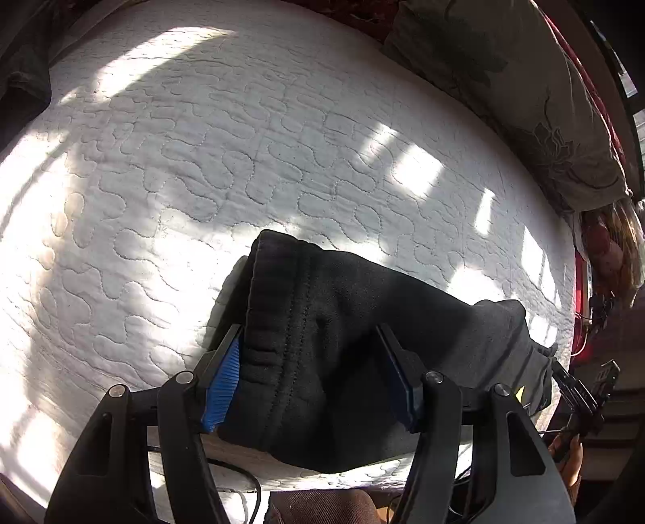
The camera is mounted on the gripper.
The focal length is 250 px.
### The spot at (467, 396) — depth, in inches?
Approx. 2.5in.

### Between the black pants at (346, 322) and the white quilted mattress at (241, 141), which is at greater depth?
The white quilted mattress.

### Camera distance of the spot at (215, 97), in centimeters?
Approx. 15.0cm.

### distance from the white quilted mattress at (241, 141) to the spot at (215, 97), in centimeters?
Approx. 5.3cm.

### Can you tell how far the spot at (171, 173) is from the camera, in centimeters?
Approx. 12.8cm.

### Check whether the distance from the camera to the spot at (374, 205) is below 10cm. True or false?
False.

